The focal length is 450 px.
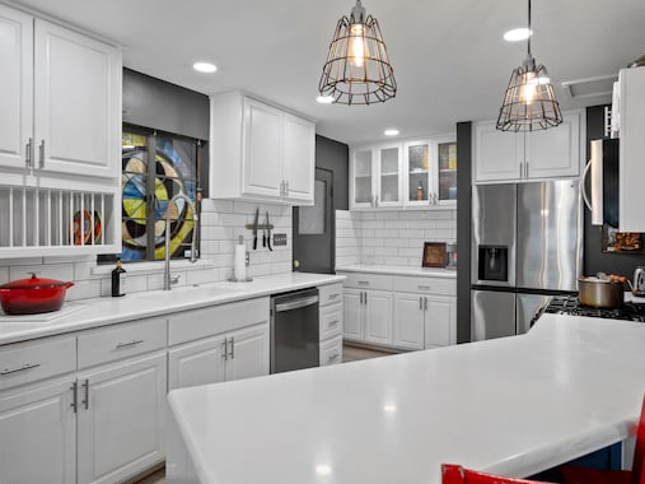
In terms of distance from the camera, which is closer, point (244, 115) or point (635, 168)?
point (635, 168)

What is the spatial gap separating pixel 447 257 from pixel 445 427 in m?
4.26

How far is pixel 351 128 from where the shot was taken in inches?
179

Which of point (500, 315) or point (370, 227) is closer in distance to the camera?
point (500, 315)

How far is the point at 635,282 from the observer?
2422mm

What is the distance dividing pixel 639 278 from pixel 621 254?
144 cm

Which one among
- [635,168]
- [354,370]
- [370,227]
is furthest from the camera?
[370,227]

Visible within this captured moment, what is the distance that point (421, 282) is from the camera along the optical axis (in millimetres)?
4597

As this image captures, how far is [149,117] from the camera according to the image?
10.1 feet

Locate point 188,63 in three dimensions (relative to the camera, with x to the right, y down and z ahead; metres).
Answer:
(-0.84, -1.13, 2.87)

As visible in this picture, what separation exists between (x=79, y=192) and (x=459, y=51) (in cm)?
230

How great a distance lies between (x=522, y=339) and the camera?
167 centimetres

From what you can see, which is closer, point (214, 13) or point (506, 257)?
point (214, 13)

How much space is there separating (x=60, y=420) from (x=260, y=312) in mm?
1360

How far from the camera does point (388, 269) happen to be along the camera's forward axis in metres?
4.98

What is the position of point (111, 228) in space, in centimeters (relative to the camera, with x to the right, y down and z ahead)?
(-121, -8, 263)

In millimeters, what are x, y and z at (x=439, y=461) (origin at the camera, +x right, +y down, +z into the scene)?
(201, 377, 763)

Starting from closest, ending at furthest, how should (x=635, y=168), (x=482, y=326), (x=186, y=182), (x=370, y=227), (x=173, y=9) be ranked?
(x=635, y=168), (x=173, y=9), (x=186, y=182), (x=482, y=326), (x=370, y=227)

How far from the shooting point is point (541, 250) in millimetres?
3809

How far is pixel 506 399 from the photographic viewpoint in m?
1.06

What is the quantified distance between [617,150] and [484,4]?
2.97 feet

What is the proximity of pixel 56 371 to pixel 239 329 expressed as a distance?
1146mm

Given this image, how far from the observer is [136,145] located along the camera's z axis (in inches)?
121
